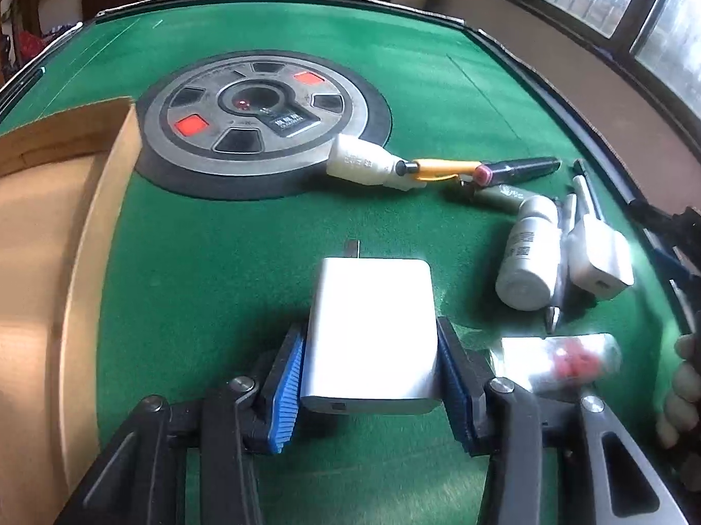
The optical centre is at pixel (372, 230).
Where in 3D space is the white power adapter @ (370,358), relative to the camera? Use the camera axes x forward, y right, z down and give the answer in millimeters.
(94, 0, 37)

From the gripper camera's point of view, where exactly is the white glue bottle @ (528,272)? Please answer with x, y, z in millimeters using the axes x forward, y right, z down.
(153, 84, 17)

